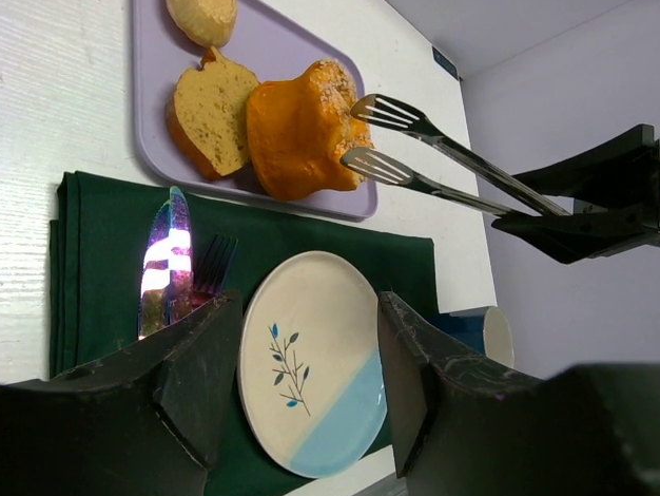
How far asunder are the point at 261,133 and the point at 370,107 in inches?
3.58

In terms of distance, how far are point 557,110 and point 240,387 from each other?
0.806 m

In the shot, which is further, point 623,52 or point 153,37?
point 623,52

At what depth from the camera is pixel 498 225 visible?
1.249ft

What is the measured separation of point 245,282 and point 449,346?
28.0 cm

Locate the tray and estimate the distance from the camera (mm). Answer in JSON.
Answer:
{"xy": [299, 50], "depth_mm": 488}

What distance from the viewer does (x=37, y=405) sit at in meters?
0.044

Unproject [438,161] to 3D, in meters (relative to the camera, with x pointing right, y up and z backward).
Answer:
(0.188, 0.149, -0.724)

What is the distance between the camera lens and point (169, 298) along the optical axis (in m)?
0.297

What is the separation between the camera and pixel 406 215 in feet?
1.978

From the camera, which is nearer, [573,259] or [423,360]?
[423,360]

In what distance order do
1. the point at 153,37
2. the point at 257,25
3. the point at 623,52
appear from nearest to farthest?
the point at 153,37, the point at 257,25, the point at 623,52

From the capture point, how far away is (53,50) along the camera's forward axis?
0.930ft

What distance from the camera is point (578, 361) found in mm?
757

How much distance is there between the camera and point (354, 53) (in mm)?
585

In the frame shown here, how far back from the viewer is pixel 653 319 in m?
0.692

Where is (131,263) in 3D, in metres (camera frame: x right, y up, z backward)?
(-0.138, -0.011, -0.283)

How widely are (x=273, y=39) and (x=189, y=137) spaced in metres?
0.203
